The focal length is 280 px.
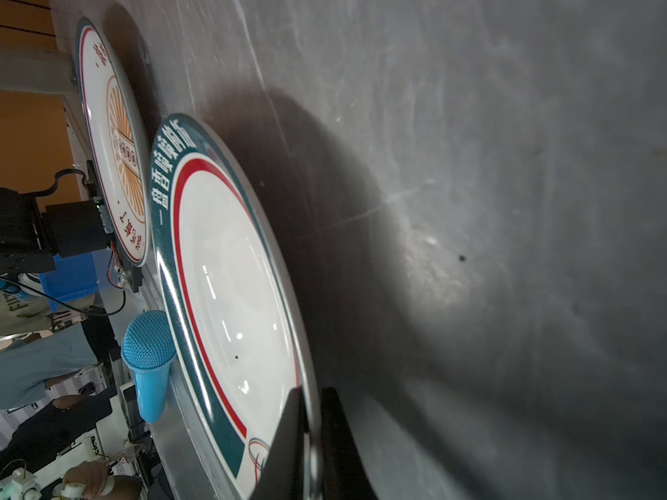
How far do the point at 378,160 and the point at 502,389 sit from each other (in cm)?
6.0

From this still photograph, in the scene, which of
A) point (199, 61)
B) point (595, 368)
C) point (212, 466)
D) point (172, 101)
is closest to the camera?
point (595, 368)

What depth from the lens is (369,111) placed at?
75mm

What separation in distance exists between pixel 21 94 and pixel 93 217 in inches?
12.84

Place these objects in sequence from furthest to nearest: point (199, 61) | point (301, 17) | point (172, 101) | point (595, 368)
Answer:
point (172, 101) > point (199, 61) > point (301, 17) > point (595, 368)

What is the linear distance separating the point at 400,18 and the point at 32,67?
1.557 ft

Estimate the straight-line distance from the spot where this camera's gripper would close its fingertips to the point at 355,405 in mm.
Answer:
20

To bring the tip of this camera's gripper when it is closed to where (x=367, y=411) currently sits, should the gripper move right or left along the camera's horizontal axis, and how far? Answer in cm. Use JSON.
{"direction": "right", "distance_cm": 2.0}

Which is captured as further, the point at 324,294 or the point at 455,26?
the point at 324,294

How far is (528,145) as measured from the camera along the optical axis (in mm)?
56

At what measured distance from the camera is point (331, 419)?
0.253 ft

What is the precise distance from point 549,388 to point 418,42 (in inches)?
2.98

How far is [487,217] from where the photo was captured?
0.063m

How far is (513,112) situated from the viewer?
0.056 m

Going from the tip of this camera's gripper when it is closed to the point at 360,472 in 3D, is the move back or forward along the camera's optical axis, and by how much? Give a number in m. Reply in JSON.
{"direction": "back", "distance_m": 0.033}

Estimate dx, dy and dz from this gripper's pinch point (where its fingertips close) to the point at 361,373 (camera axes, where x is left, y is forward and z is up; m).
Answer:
(-0.018, 0.005, 0.008)

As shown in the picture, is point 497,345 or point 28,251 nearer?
point 497,345

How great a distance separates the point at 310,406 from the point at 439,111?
0.075 meters

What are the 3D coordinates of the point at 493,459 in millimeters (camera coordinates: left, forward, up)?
(-40, 75, -49)

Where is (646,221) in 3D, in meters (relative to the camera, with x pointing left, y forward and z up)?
(-0.049, 0.048, 0.004)

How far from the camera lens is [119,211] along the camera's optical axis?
0.921 feet

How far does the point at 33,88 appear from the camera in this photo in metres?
0.315

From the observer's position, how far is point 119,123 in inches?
8.71

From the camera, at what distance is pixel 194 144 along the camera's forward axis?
0.366 feet

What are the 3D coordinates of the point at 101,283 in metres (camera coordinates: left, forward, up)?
(0.589, 0.671, -0.080)

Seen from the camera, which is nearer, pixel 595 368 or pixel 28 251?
pixel 595 368

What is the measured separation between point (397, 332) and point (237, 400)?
12.3 centimetres
